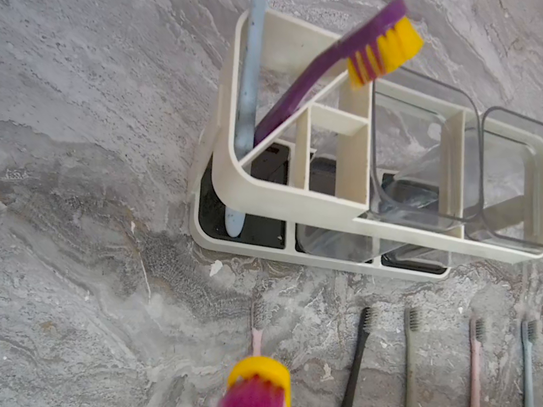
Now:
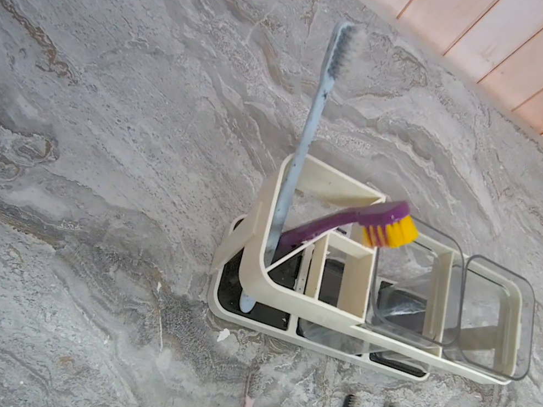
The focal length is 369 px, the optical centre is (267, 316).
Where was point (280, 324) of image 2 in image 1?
[276, 243]
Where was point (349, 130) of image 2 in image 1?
[320, 0]
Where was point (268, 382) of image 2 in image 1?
[274, 310]
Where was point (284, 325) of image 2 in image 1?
[281, 243]
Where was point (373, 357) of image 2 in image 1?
[385, 261]
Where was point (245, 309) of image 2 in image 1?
[233, 232]
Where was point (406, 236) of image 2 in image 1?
[405, 48]
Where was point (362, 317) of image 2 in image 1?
[365, 204]
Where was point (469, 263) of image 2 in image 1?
[484, 121]
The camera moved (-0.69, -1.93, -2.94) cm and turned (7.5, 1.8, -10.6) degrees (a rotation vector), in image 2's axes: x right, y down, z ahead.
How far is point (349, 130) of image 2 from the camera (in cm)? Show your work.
In image 1: (320, 0)
Lens distortion: small, but non-square pixels can throw off triangulation
Estimated depth ~ 36.9 cm
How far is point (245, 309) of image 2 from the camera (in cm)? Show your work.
In image 1: (233, 232)
Lens distortion: small, but non-square pixels can throw off triangulation
Estimated depth ~ 28.0 cm
